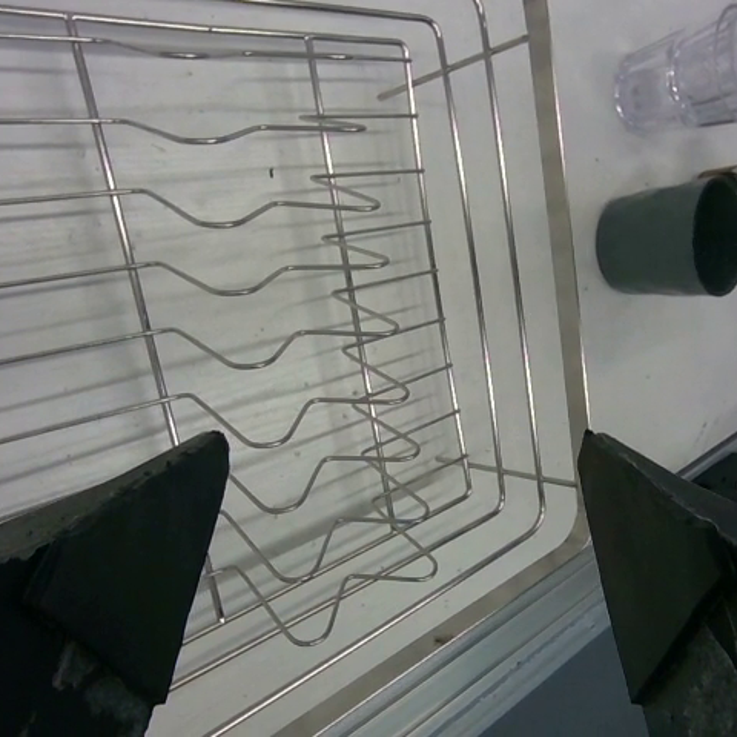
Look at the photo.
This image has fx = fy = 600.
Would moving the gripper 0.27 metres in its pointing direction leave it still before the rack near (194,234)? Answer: Nope
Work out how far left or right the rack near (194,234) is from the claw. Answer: Left by 4.3 inches
